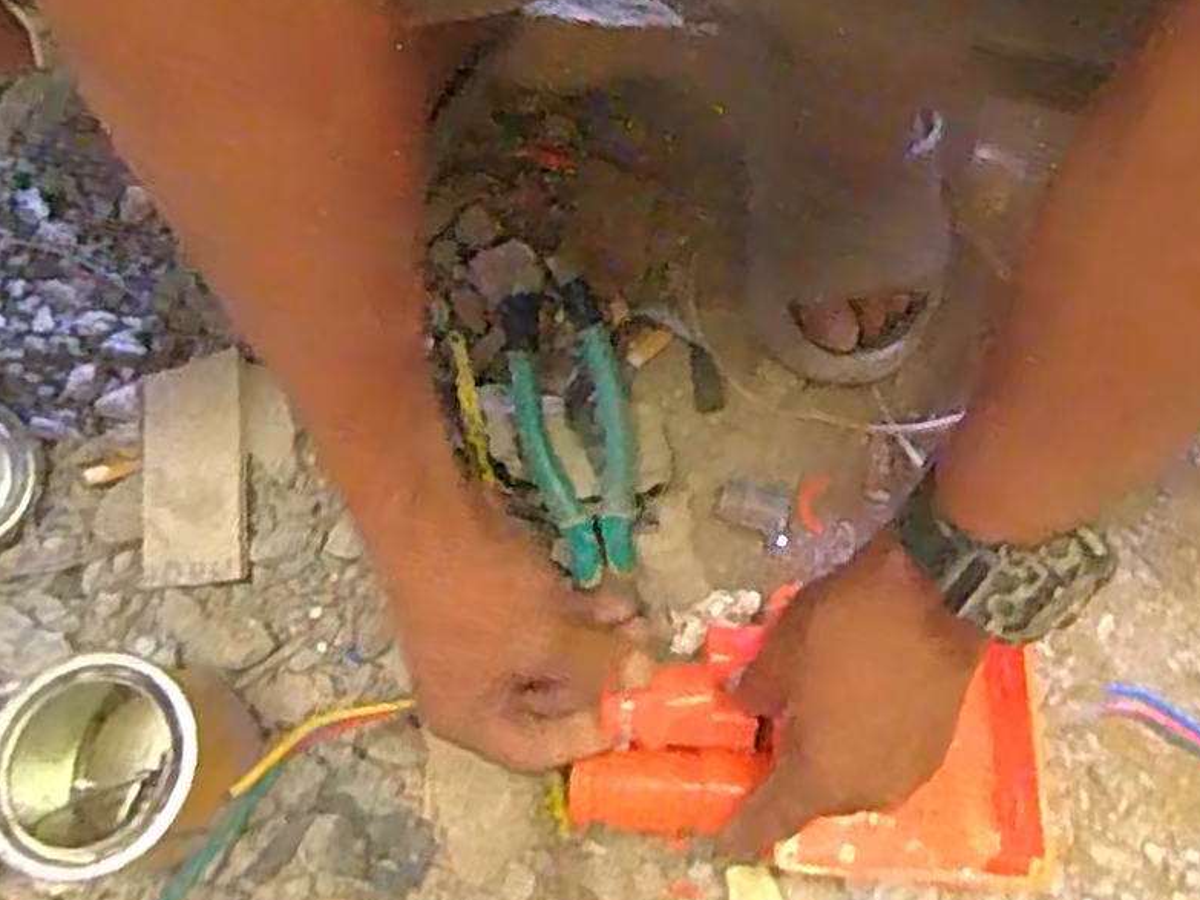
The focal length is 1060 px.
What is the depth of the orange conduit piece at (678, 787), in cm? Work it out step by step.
Edges: (567, 775), (760, 780)
Physical span ≈ 8.9 cm
Span in the image = √((760 - 567)² + (780 - 775)²) = 193 px
Depth = focal length × physical span / span in the image = 1060 × 8.9 / 193 = 48.9 cm
